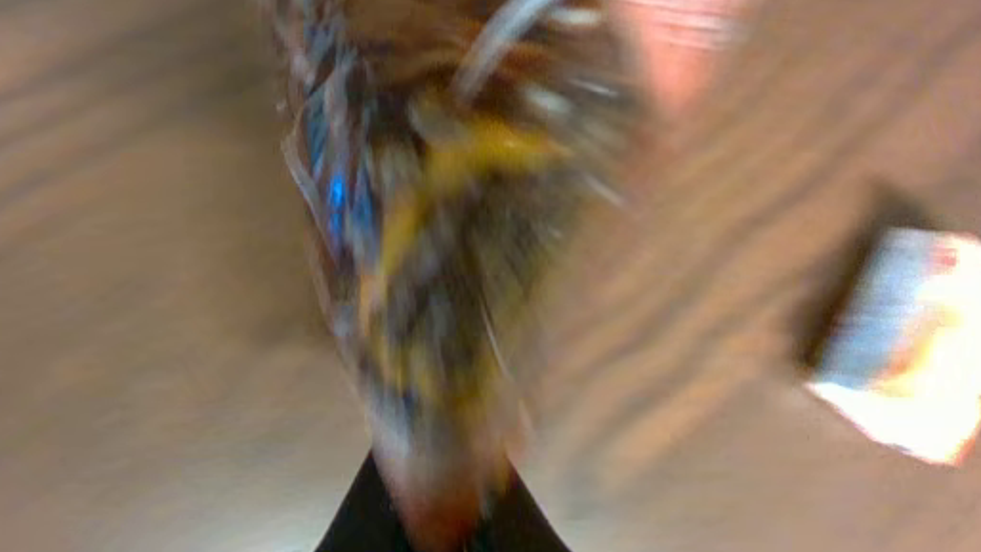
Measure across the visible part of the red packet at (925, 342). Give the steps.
Actual span: about 9.2 cm
Opposite edges: (877, 440), (976, 242)
Apparent span = sqrt((976 - 877)^2 + (440 - 242)^2) = 221 px
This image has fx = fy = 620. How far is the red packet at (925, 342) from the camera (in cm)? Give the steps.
Distance from the camera = focal length * actual span / apparent span = 620 * 9.2 / 221 = 25.8 cm
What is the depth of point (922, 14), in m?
0.258
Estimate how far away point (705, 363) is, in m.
0.238
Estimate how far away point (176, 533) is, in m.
0.201
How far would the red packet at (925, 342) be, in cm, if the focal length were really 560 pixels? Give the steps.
Distance from the camera = focal length * actual span / apparent span = 560 * 9.2 / 221 = 23.3 cm
